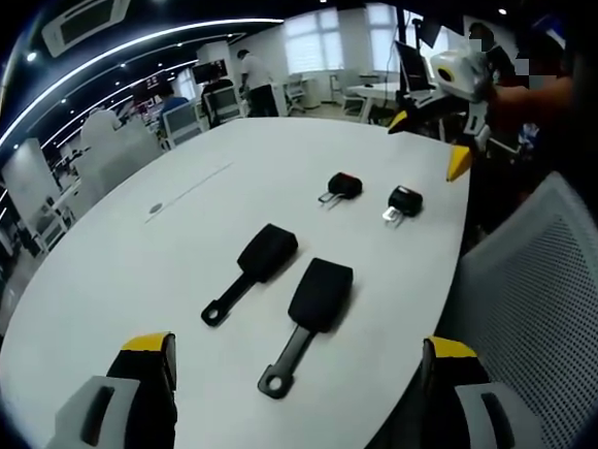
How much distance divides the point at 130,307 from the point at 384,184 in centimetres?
48.1

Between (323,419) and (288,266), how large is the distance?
0.602 ft

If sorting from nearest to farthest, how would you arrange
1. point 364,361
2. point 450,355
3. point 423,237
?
point 450,355 → point 364,361 → point 423,237

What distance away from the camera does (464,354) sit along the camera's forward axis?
6.8 cm

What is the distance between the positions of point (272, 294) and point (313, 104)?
4654mm

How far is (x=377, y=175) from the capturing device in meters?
0.405

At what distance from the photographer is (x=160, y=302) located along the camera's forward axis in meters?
0.246

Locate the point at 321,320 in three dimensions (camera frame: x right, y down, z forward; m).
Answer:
(0.021, 0.092, 0.195)

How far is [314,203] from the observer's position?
35.9 centimetres

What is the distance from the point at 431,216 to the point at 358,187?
13.4 centimetres

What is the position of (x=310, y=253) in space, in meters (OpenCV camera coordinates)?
(0.015, 0.037, 0.281)

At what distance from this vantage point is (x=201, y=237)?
0.335 metres

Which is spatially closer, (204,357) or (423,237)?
(204,357)

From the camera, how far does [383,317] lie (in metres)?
0.203

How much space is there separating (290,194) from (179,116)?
202.6 cm

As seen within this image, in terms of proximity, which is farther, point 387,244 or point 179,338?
point 387,244

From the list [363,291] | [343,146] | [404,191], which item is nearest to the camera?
[363,291]

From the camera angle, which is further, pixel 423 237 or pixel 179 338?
pixel 423 237

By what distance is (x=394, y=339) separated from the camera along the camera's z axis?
182mm

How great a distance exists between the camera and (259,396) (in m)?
0.156

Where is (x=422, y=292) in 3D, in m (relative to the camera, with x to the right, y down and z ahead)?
(0.142, 0.077, 0.214)

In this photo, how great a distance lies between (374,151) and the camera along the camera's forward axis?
0.496 metres

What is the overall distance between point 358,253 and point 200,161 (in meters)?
0.556
